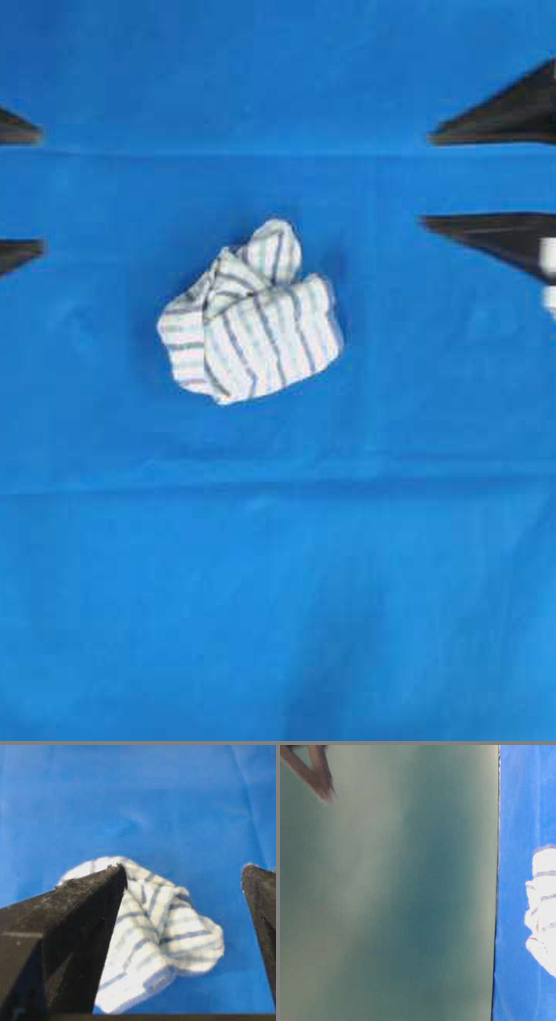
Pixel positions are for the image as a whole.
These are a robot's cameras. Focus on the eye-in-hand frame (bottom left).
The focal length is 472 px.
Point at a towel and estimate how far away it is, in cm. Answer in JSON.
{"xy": [147, 923], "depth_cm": 39.0}
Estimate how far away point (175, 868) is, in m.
0.49
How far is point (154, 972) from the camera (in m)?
0.36
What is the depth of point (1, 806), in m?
0.52
